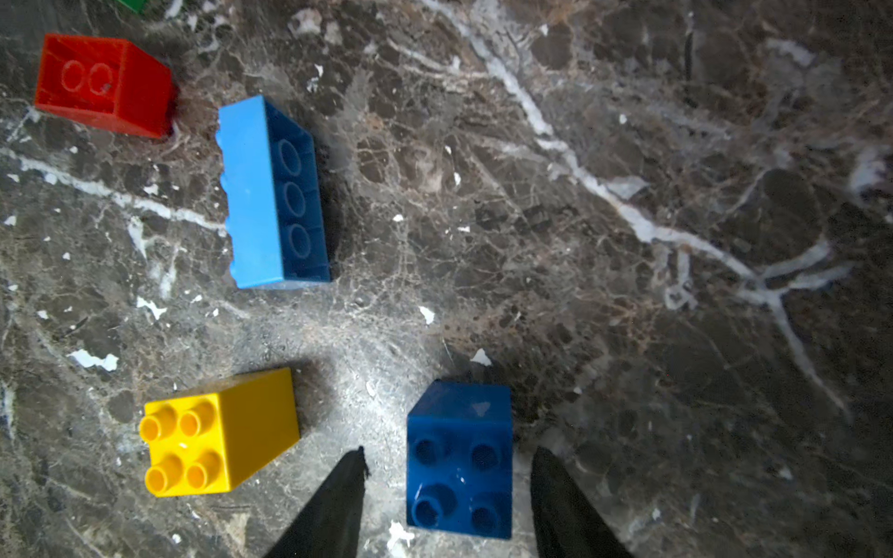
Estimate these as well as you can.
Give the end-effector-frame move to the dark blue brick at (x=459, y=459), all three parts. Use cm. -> 0.4 cm to the right, 0.8 cm up and 0.4 cm back in the gripper frame.
